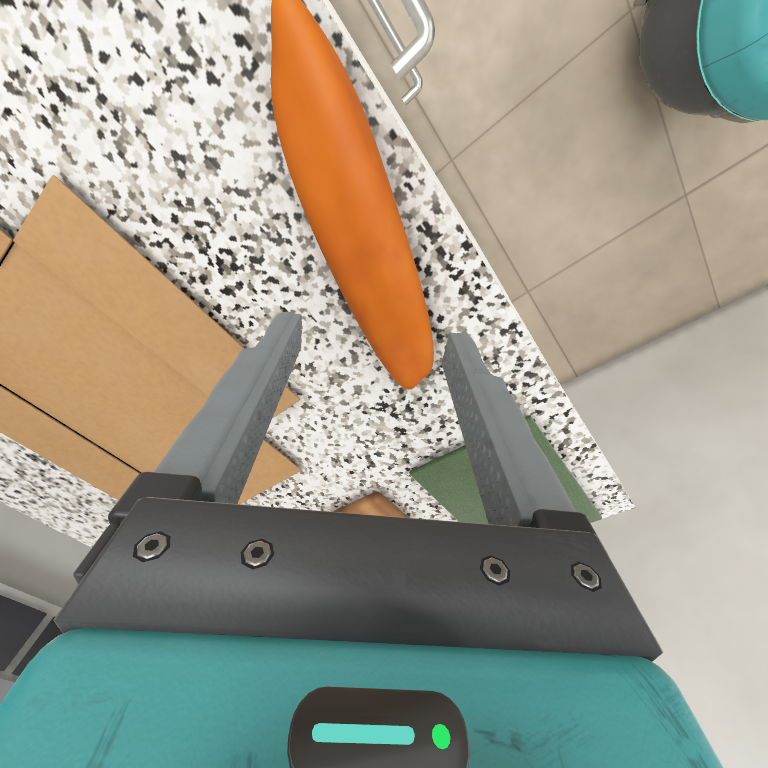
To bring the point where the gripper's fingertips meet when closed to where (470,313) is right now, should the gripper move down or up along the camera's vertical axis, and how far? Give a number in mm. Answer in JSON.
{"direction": "up", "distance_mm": 28}

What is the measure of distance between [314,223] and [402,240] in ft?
0.159

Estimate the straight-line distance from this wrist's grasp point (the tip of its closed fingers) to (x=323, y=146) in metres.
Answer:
0.093

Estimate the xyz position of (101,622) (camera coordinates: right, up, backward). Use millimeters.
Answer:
(-35, -29, -44)

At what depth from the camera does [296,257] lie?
234mm

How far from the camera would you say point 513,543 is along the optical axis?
0.203 ft

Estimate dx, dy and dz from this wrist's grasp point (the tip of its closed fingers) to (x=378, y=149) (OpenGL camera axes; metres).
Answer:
(0.001, 0.107, -0.031)

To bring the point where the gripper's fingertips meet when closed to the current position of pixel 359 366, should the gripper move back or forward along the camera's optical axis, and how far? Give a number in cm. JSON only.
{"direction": "forward", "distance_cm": 11.2}

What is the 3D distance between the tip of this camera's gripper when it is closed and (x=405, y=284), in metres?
0.058

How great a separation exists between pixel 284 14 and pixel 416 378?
0.195 m

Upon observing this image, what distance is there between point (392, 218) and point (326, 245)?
39 millimetres

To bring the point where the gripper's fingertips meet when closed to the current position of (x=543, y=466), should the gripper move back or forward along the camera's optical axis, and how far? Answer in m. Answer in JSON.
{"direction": "back", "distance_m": 0.072}

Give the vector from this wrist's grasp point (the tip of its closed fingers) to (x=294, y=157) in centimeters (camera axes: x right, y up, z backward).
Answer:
(-3.9, 9.0, -1.0)

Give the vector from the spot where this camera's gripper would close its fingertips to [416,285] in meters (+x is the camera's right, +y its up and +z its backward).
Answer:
(0.024, 0.038, -0.048)

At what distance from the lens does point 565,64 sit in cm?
83.8

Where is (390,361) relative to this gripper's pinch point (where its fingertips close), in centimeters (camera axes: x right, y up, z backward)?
(0.9, -0.5, -7.5)

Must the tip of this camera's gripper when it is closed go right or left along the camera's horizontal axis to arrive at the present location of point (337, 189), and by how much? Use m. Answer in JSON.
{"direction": "left", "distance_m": 0.019}

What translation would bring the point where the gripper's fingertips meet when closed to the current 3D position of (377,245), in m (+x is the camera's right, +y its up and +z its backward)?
(0.001, 0.053, -0.025)

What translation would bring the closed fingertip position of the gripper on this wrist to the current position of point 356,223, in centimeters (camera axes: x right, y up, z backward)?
(-1.0, 6.2, -2.0)

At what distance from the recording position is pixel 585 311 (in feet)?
3.852
